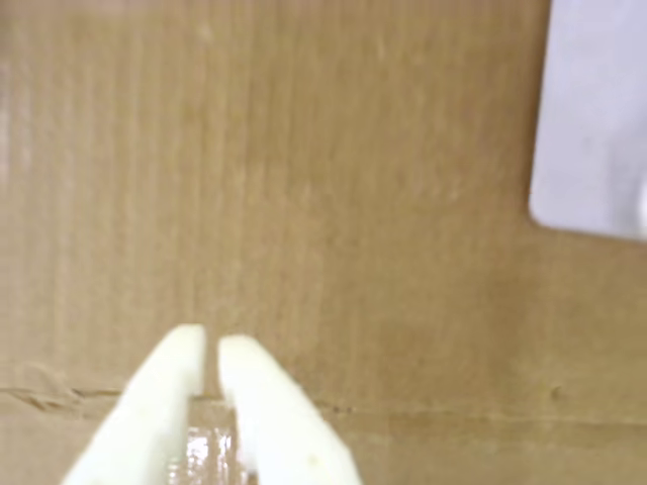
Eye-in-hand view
Input: How far away does point (77, 426) sit from the point where this was shot?
Output: 0.184 m
Input: Depth of point (440, 20) from the viewer?
Output: 0.181 m
Input: In the actual world, point (8, 218) is how far from point (427, 105)?
Output: 0.088 m
Input: distance point (202, 71) and point (440, 20)
Output: 0.050 m
Input: What's the distance from my viewpoint to point (457, 72)?
Output: 0.183 m
Input: Quick one: depth of point (222, 205)?
Output: 0.177 m
Input: Tell me how far into the scene point (427, 105) sits, measured from the camera.
Output: 0.183 m
